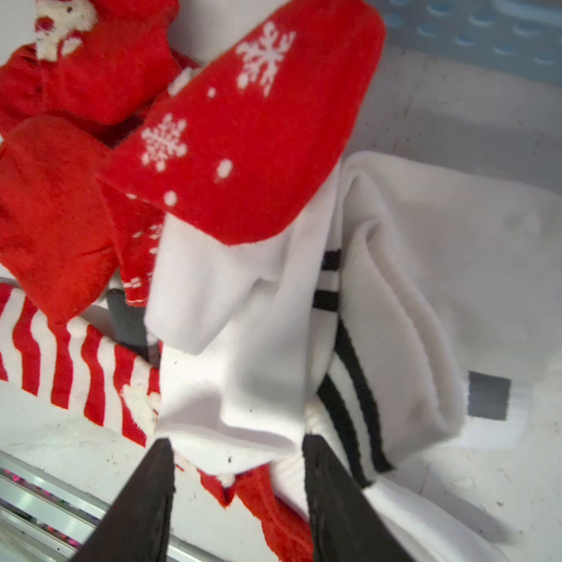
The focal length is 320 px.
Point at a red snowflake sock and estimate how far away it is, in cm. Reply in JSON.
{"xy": [233, 151], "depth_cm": 9.5}
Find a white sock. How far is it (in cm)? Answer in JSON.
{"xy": [233, 391], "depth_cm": 12.0}
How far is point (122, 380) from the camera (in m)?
0.192
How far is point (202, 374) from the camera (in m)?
0.129
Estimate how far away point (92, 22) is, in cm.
16.9
